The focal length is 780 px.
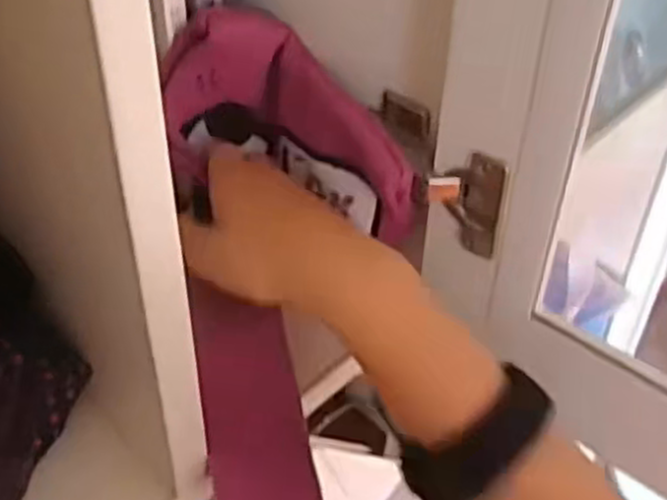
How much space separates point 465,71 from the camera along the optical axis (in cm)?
36.1

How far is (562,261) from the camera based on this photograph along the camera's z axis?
2.607 ft

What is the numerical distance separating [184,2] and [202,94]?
0.05 meters

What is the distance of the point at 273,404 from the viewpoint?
400mm

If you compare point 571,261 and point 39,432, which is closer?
point 39,432

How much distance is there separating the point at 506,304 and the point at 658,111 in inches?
16.53

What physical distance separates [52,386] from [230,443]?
0.09m

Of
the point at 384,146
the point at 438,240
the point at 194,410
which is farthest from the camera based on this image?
the point at 438,240

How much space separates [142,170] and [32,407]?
16.7cm

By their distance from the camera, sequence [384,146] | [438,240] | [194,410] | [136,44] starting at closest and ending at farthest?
[136,44] → [194,410] → [384,146] → [438,240]

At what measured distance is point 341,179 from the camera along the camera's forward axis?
1.452 ft

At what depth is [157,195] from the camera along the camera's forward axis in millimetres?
269

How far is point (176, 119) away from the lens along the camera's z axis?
43.7 centimetres

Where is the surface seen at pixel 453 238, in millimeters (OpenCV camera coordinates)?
(63, -7, 421)

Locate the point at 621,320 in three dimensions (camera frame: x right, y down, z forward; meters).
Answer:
(0.309, 0.074, 0.887)

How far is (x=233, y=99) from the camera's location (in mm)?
451

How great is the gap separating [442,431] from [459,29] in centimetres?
17.5

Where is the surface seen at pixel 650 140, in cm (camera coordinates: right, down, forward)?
(29.6, -10.5, 75.6)

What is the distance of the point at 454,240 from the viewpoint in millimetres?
421

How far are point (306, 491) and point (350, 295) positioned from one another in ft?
0.41

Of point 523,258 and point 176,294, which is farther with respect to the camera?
point 523,258

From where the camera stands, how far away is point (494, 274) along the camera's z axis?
1.364ft

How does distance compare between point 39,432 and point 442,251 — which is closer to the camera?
point 39,432
